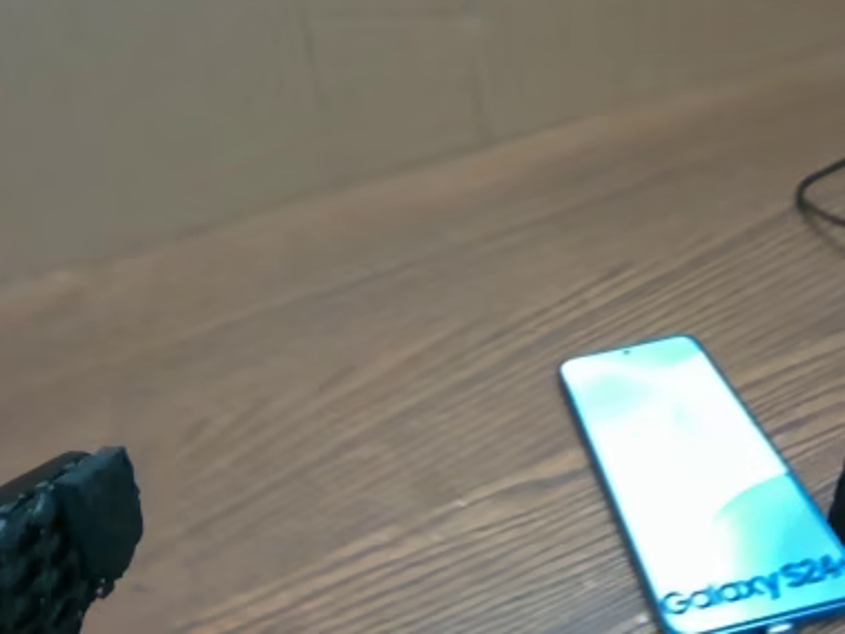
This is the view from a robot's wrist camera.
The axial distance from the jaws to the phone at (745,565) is 11.2 cm.
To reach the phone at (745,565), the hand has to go right.
